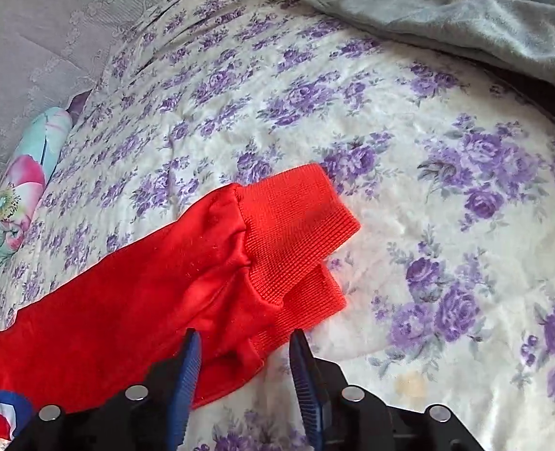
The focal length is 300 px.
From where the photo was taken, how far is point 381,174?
16.0cm

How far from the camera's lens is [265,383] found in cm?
12.8

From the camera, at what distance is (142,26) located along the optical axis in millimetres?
521

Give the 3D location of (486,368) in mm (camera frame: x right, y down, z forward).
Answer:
(84, 52, 86)

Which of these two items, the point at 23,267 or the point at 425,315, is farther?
the point at 23,267

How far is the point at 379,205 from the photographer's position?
0.151m

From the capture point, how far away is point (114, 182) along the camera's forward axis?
0.340 metres

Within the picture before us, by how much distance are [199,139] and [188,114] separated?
0.256ft

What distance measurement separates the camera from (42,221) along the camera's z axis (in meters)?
0.466

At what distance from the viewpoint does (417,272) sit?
4.82 inches

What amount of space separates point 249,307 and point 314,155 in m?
0.111

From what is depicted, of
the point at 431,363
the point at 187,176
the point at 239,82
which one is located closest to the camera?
the point at 431,363

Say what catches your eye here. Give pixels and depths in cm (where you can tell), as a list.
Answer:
- ribbed red leg cuffs (292, 228): 14.8 cm
- grey garment (462, 5)

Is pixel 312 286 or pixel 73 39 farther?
pixel 73 39

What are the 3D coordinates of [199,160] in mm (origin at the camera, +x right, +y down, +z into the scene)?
(-71, -61, 266)

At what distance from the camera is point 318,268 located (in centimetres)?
13.9

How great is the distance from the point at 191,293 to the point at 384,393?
107 millimetres

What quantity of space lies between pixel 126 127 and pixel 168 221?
32.6 cm
